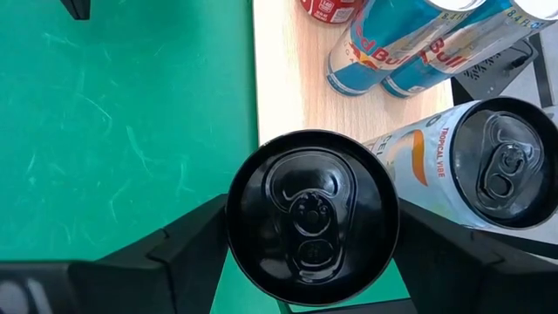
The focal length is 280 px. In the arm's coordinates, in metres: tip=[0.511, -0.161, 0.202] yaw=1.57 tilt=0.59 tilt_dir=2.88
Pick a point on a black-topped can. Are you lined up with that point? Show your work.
Black-topped can: at (311, 214)
Spot straight below the gripper: (310, 206)
Error right in the picture ≈ -0.004 m
Error up in the picture ≈ -0.004 m
Picture right, in the arm's axes = (cos(yaw), sin(yaw)) = (cos(1.57), sin(1.57)) = (0.001, 1.000)
Picture up, in the arm's axes = (-sin(yaw), cos(yaw)) = (-1.000, 0.001)
Move = error right × picture right + error up × picture up = -0.004 × (0.001, 1.000) + (-0.004) × (-1.000, 0.001) = (0.004, -0.004) m
Goal = tip + move = (0.511, -0.161) + (0.004, -0.004) = (0.515, -0.165) m
Length of the move = √(0.004² + (-0.004)²) = 0.006 m
Lined up (within 0.02 m)? 0.006 < 0.02, so yes
